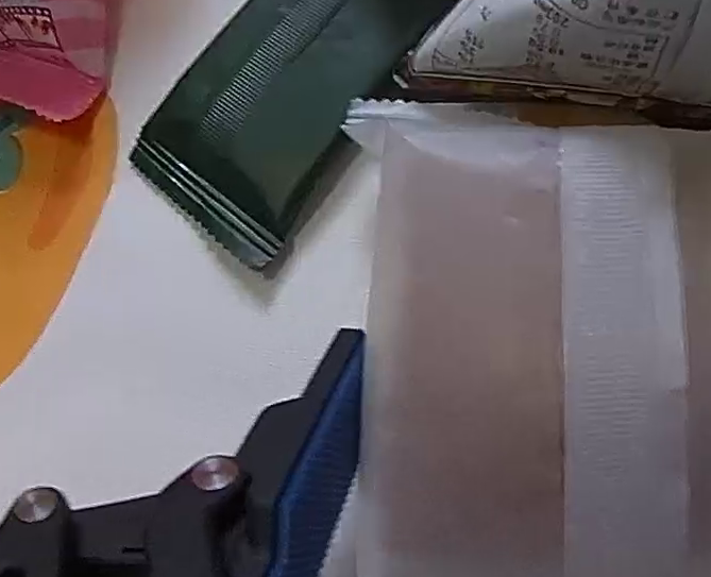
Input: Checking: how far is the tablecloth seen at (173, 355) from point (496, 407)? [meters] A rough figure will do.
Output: 0.07 meters
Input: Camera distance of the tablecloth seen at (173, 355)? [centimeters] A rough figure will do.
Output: 14 centimeters
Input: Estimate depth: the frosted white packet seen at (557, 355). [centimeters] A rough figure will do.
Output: 9 centimeters
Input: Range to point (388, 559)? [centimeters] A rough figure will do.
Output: 10 centimeters
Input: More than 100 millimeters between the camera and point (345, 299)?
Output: Yes
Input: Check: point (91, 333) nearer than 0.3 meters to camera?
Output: Yes
